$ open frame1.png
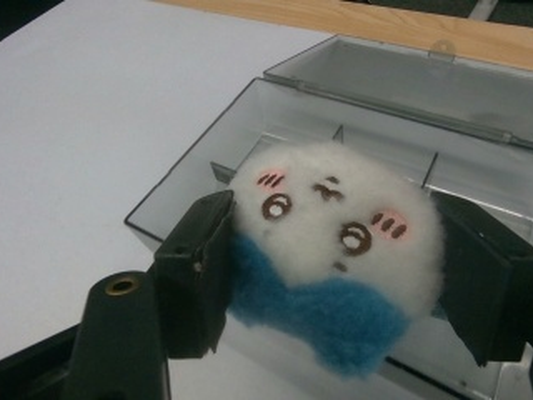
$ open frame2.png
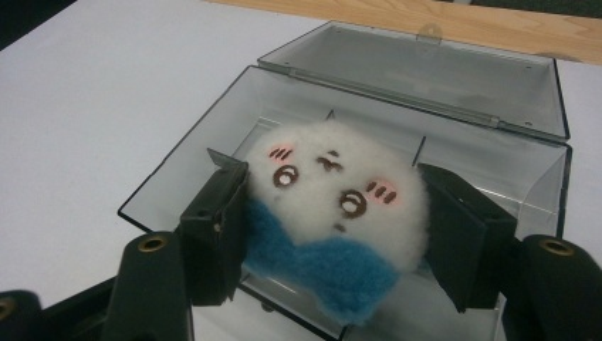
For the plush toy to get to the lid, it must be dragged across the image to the right.
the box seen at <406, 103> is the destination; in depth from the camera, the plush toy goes farther
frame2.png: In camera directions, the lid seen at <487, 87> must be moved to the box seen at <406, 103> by 78mm left, 23mm down and 53mm back.
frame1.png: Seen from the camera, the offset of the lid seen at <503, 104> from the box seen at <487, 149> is 48mm right, 41mm up and 66mm forward.
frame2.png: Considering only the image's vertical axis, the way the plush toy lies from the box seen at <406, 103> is down.
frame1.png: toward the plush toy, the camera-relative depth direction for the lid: closer
